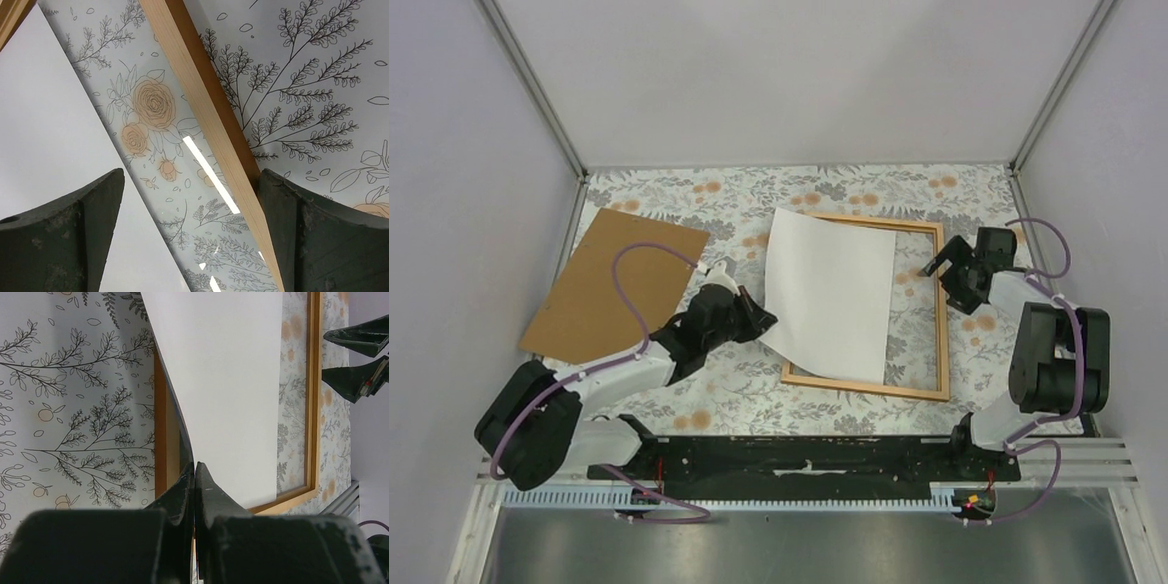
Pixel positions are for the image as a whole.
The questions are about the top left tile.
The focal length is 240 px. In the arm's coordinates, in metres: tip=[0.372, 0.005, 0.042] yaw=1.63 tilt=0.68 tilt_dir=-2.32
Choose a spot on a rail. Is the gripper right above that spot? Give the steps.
Rail: pixel (206, 121)
Where the gripper would land: (210, 156)
Gap right in the picture ~ 0.008 m
Gap up in the picture ~ 0.035 m
Picture right, in the arm's axes = (cos(yaw), sin(yaw)) = (cos(1.63), sin(1.63)) = (-0.059, 0.998)
Picture up, in the arm's axes = (-sin(yaw), cos(yaw)) = (-0.998, -0.059)
Move = gap right * picture right + gap up * picture up = 0.008 * (-0.059, 0.998) + 0.035 * (-0.998, -0.059) = (-0.035, 0.006) m
Target = tip + move = (0.372, 0.005) + (-0.035, 0.006) = (0.337, 0.011) m
Distance to move = sqrt((-0.035)**2 + 0.006**2) = 0.036 m
Lined up (within 0.02 m)? 0.036 >= 0.02, so no
